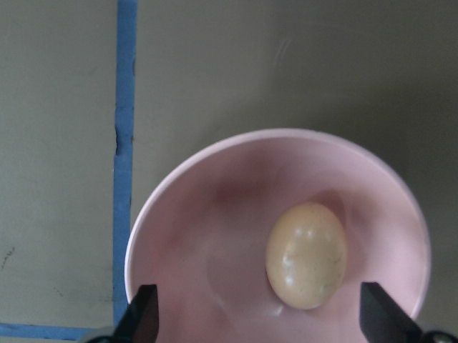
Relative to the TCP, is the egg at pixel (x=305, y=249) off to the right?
yes

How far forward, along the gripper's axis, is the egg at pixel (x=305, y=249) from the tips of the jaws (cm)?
1

